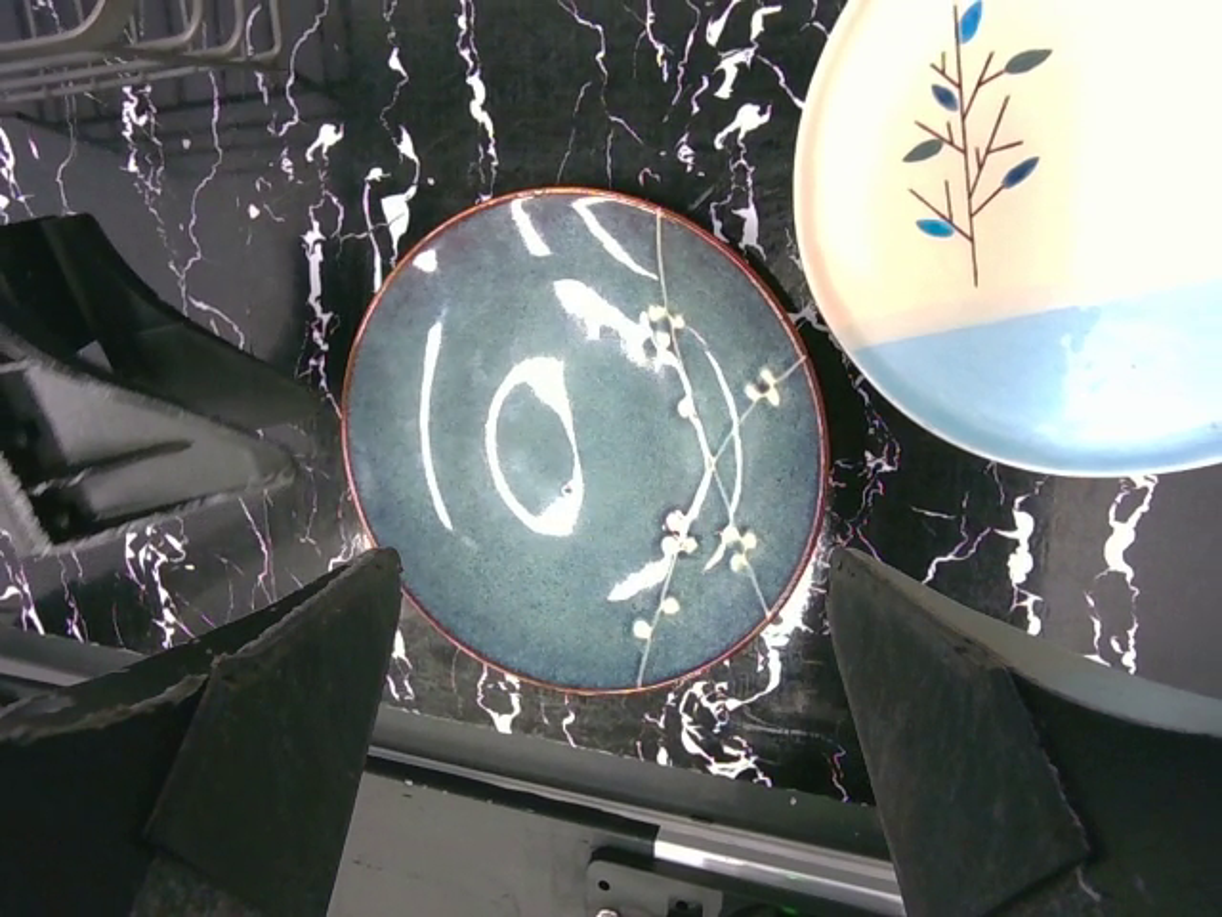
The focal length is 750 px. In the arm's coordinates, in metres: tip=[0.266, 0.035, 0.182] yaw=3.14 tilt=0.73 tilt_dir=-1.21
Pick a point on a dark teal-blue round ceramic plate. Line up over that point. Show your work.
Dark teal-blue round ceramic plate: at (587, 440)
Where the gripper would land: (738, 439)
Offset right in the picture ≈ -0.067 m
Offset up in the picture ≈ -0.004 m
Picture right, in the arm's axes = (cos(yaw), sin(yaw)) = (cos(3.14), sin(3.14)) = (-1.000, 0.002)
Picture up, in the arm's axes = (-sin(yaw), cos(yaw)) = (-0.002, -1.000)
Move = offset right × picture right + offset up × picture up = -0.067 × (-1.000, 0.002) + (-0.004) × (-0.002, -1.000) = (0.067, 0.004) m
Target = tip + move = (0.266, 0.035) + (0.067, 0.004) = (0.333, 0.039) m
Distance to move = √(0.067² + 0.004²) = 0.067 m
Lined up to begin with (within 0.02 m)? 0.067 ≥ 0.02, so no
